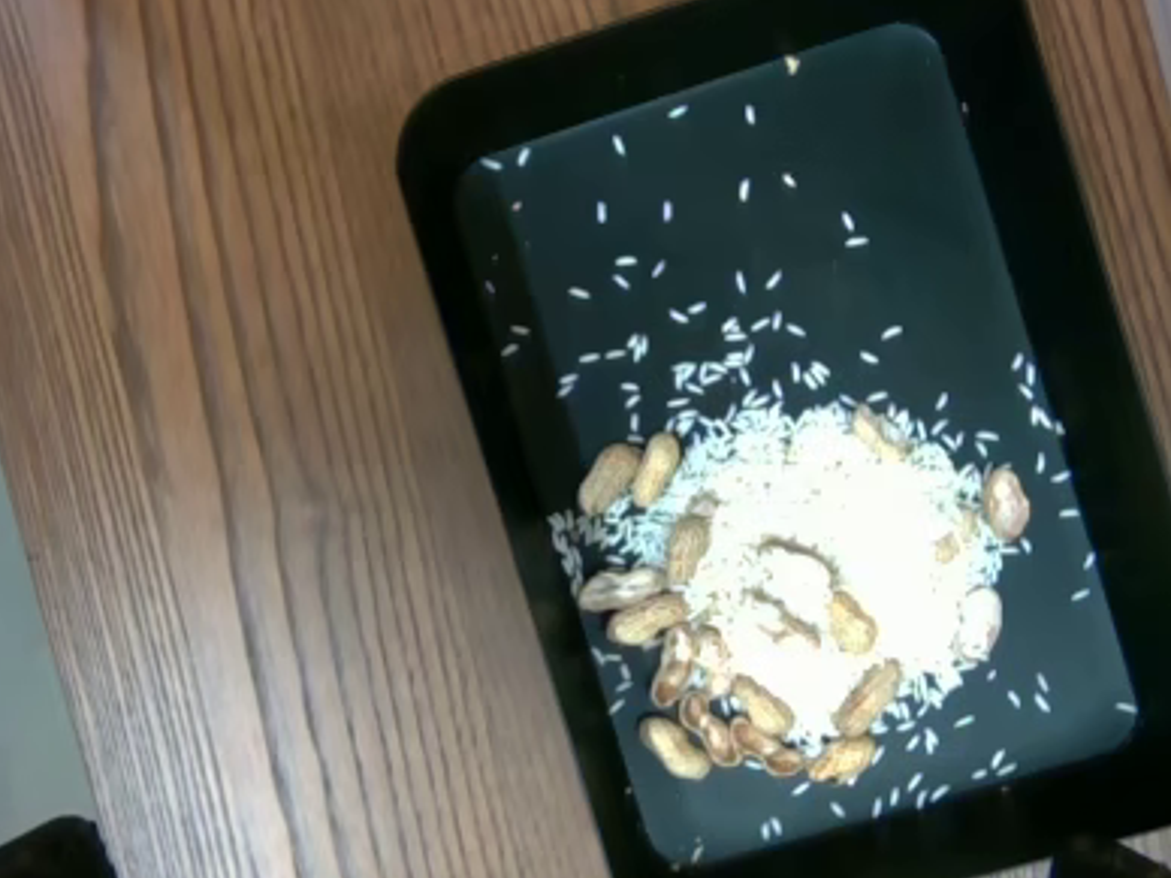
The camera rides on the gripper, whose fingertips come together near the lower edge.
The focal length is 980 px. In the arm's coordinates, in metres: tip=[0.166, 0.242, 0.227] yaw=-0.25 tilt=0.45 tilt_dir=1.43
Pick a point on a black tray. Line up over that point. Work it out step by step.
Black tray: pixel (925, 92)
Going straight down, the gripper lands at: (613, 624)
Offset right in the image ≈ 0.099 m
Offset up in the image ≈ 0.174 m
Image right, in the arm's axes = (cos(yaw), sin(yaw)) = (cos(-0.25), sin(-0.25)) = (0.969, -0.247)
Image up, in the arm's axes = (-sin(yaw), cos(yaw)) = (0.247, 0.969)
Move = offset right · image right + offset up · image up = 0.099 · (0.969, -0.247) + 0.174 · (0.247, 0.969) = (0.139, 0.144) m
New position = tip + move = (0.166, 0.242) + (0.139, 0.144) = (0.305, 0.386) m
Length of the move = √(0.139² + 0.144²) = 0.200 m
Lined up already (within 0.02 m)? 0.200 ≥ 0.02, so no
